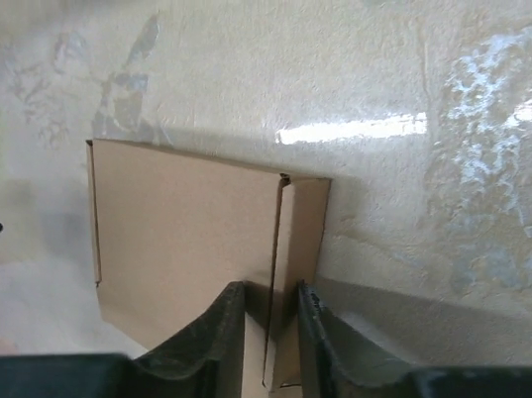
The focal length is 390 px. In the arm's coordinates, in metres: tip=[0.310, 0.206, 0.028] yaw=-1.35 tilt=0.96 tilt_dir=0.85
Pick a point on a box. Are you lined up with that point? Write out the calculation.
Box: at (185, 223)
Where the gripper would land if lowered straight down: (272, 290)
Error right in the image ≈ -0.039 m
Error up in the image ≈ 0.024 m
Image right, in the arm's axes = (cos(yaw), sin(yaw)) = (cos(-1.35), sin(-1.35)) = (0.219, -0.976)
Image up, in the arm's axes = (-sin(yaw), cos(yaw)) = (0.976, 0.219)
Move = error right × image right + error up × image up = -0.039 × (0.219, -0.976) + 0.024 × (0.976, 0.219) = (0.015, 0.043) m
New position = tip + move = (0.310, 0.206) + (0.015, 0.043) = (0.325, 0.249) m
Distance to move = √(0.015² + 0.043²) = 0.046 m
Lined up (within 0.02 m)? 0.046 ≥ 0.02, so no
